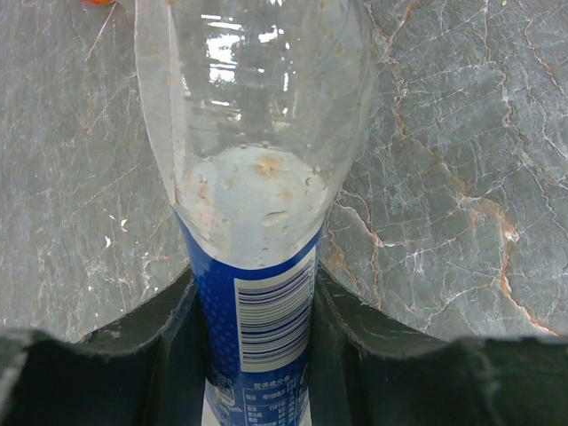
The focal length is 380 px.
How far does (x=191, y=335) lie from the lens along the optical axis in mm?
92

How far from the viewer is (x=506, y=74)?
210mm

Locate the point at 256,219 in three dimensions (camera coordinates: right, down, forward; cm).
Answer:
(-0.6, 0.1, 7.9)

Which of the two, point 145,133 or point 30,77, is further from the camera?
point 30,77

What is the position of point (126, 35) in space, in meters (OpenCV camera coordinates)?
(-0.158, -0.178, 0.374)

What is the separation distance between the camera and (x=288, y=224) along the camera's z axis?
81 mm

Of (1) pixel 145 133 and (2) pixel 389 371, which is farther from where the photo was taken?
(1) pixel 145 133

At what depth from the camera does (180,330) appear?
3.18 inches

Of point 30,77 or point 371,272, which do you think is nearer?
point 371,272

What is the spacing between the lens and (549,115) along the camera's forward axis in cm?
19.7

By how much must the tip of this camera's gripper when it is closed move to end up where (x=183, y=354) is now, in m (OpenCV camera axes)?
(-0.012, 0.012, -0.066)

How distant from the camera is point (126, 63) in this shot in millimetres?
366

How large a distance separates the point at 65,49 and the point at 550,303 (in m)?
0.50

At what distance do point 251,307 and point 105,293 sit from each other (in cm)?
28.6

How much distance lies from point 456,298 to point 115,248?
269 mm

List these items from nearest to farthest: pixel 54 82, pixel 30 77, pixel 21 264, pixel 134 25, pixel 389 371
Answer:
pixel 389 371 < pixel 134 25 < pixel 21 264 < pixel 54 82 < pixel 30 77

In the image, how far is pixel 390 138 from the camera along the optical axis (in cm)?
23.3

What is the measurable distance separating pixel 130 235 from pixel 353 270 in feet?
0.65

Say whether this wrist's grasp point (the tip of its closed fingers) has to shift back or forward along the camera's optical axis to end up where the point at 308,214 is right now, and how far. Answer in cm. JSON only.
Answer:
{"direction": "back", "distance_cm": 6.5}

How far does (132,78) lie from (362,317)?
1.146 feet

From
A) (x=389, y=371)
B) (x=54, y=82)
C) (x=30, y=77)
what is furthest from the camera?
(x=30, y=77)

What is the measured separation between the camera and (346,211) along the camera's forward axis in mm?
238

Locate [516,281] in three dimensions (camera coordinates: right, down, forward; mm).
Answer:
(113, 34, 192)

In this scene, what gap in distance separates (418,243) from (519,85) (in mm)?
97

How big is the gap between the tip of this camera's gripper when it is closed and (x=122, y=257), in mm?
219

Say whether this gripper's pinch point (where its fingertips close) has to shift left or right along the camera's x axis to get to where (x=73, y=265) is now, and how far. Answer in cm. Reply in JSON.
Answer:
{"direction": "left", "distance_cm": 19.1}

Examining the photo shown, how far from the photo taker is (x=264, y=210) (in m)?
0.08
